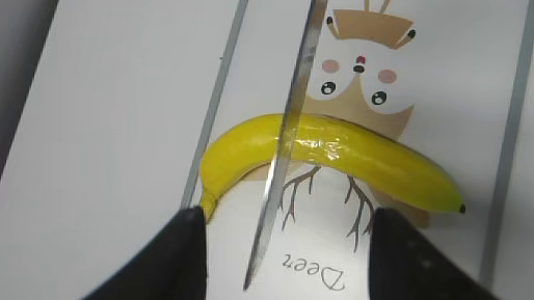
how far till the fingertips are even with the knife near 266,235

8.6 inches.

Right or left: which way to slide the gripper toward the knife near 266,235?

Left.

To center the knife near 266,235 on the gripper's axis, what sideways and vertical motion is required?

Left: 0.5 inches, down: 5.7 inches.

